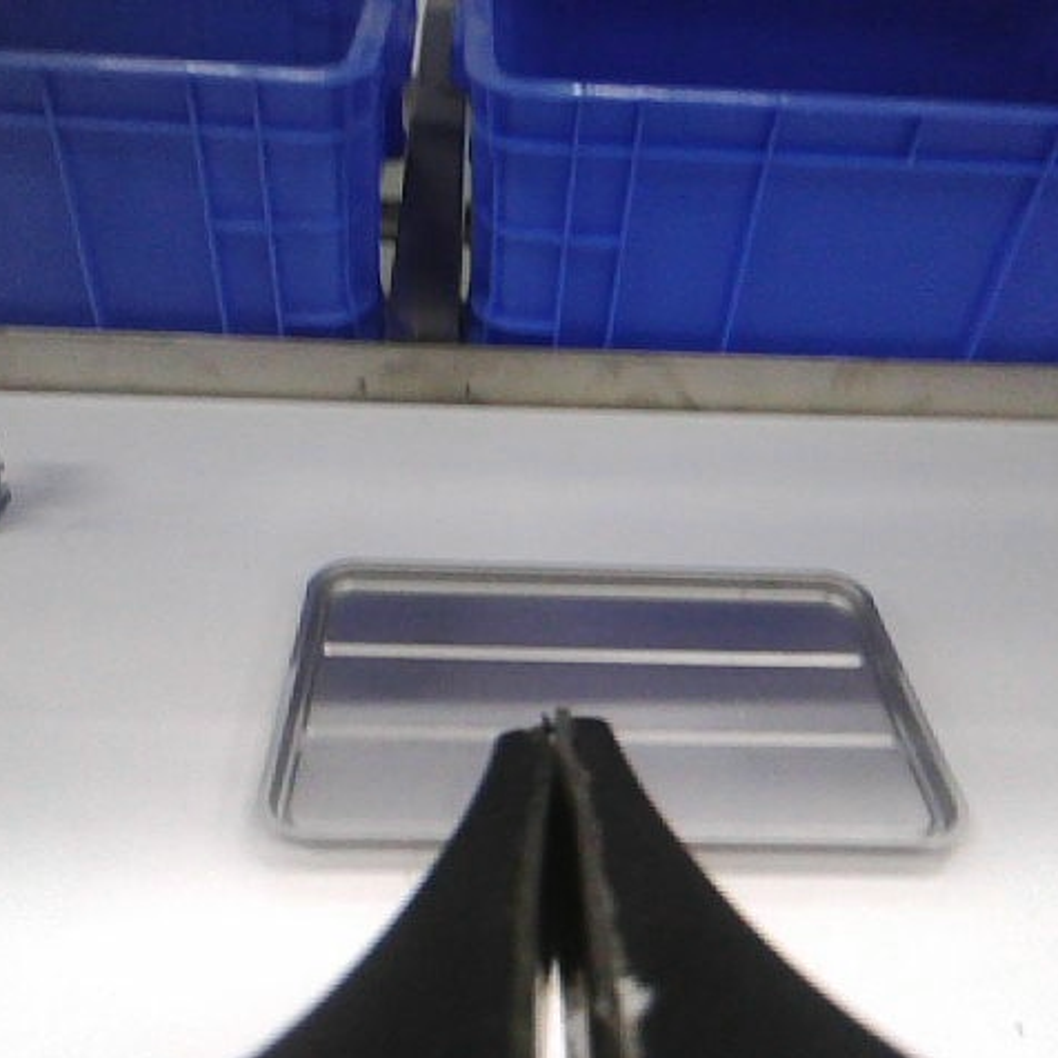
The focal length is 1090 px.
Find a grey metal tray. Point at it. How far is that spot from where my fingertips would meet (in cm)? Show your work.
Where the fingertips would meet: pixel (563, 808), depth ≈ 11.7 cm
Grey metal tray: pixel (756, 701), depth ≈ 42.3 cm
Ahead = object depth − fingertip depth = 42.3 − 11.7 = 30.6 cm
Right of the fingertips ≈ 8.2 cm
Down from the fingertips ≈ 4.3 cm
Total distance = √(ahead² + right² + down²) = √(30.6² + 8.2² + 4.3²) = 32.0 cm
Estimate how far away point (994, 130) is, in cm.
51.6
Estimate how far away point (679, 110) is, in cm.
50.7
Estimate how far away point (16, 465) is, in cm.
52.9
